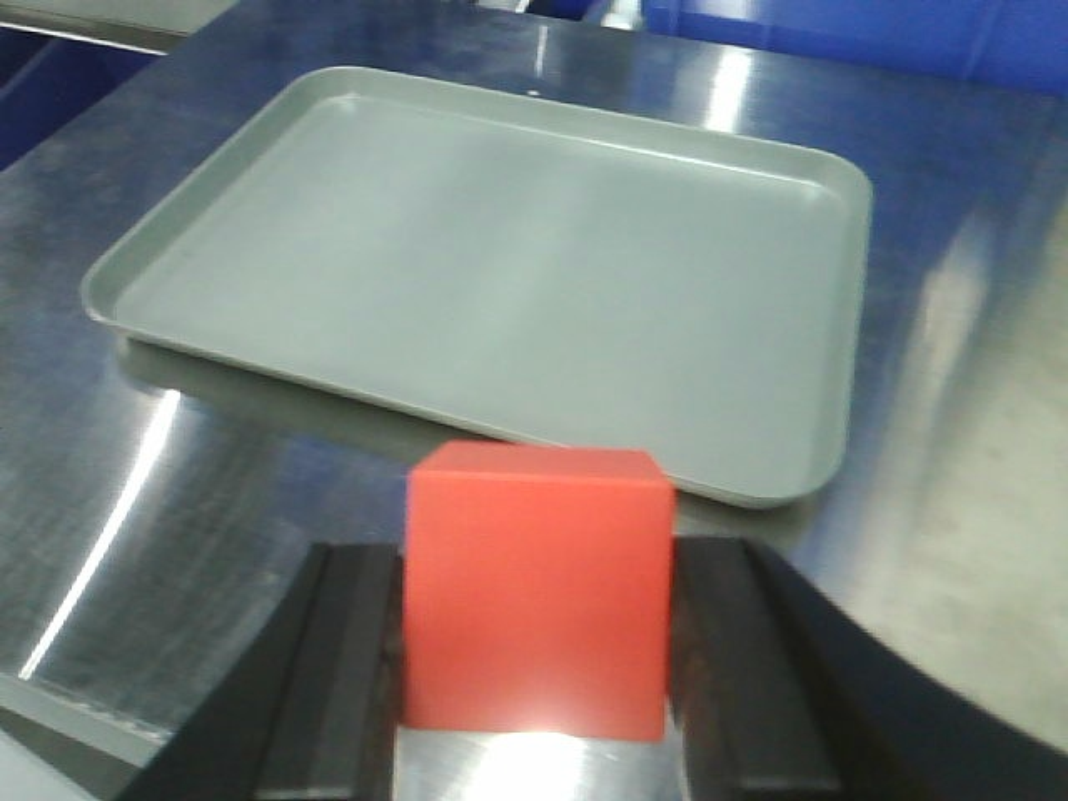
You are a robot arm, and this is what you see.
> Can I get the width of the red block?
3.3 cm.
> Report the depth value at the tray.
42.0 cm.
